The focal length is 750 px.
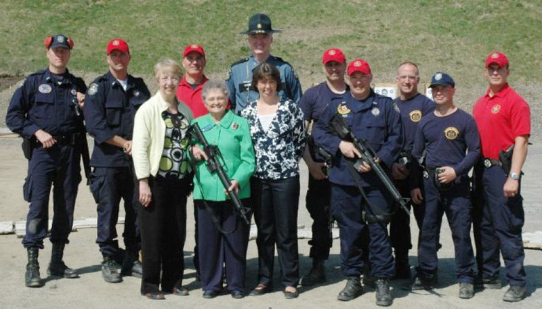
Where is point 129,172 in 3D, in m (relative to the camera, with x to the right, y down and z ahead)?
(-1.31, 0.16, 6.96)

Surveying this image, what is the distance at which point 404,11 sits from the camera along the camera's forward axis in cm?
4019

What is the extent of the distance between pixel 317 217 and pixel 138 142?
191 centimetres

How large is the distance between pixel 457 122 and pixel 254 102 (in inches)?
68.9

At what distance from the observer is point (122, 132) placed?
6.81 meters

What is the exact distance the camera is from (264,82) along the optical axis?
6.32m

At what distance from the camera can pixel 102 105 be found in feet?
22.2

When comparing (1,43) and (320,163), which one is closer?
(320,163)

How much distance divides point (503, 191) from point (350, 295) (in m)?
1.57

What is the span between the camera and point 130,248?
23.6 feet

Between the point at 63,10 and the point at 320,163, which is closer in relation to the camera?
the point at 320,163

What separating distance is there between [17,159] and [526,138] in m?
12.4

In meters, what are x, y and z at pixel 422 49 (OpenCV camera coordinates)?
(7.31, -5.07, 36.16)

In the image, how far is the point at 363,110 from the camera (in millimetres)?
6340

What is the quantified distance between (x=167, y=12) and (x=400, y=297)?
35123 millimetres

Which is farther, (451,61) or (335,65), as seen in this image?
(451,61)

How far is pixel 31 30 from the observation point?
38.0 metres

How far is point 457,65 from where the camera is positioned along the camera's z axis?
34562mm

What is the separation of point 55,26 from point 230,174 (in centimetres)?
3459

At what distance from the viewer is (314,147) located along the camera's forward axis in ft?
22.6

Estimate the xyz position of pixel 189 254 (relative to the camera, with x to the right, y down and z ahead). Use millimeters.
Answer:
(-897, 1102, 8234)
